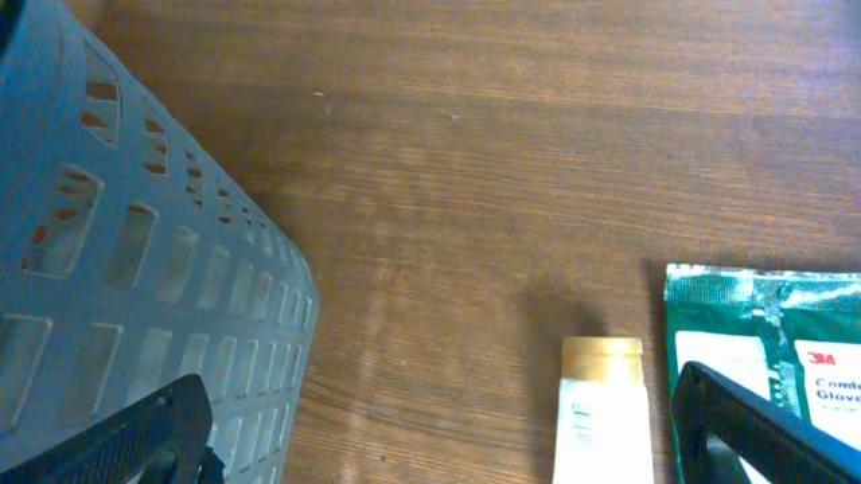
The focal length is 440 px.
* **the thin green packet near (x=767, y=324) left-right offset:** 9 inches right
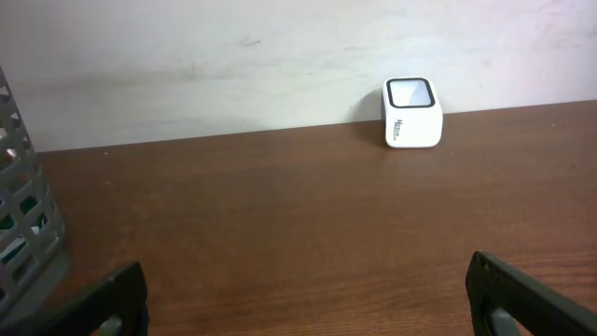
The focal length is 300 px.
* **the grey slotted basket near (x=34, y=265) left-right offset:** 10 inches left
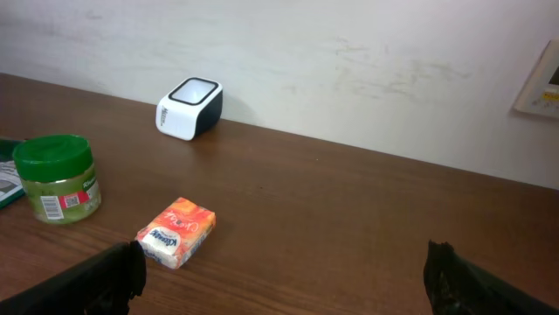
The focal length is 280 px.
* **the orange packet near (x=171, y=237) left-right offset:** 4 inches left
